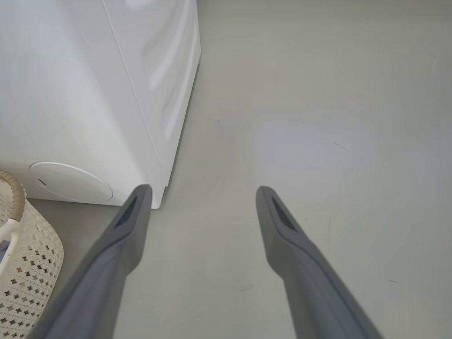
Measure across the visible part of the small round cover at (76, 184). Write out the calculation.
Physical span ~ 10.4 cm
Endpoints: (29, 169), (112, 197)
Span in pixels = sqrt((112 - 29)**2 + (197 - 169)**2) = 88 px
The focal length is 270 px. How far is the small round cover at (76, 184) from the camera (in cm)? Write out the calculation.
Depth = focal length * physical span / span in pixels = 270 * 10.4 / 88 = 31.9 cm
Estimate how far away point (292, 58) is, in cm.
58.5
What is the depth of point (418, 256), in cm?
30.2
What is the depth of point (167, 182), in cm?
39.9
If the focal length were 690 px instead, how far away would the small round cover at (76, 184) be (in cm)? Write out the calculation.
Depth = focal length * physical span / span in pixels = 690 * 10.4 / 88 = 81.5 cm
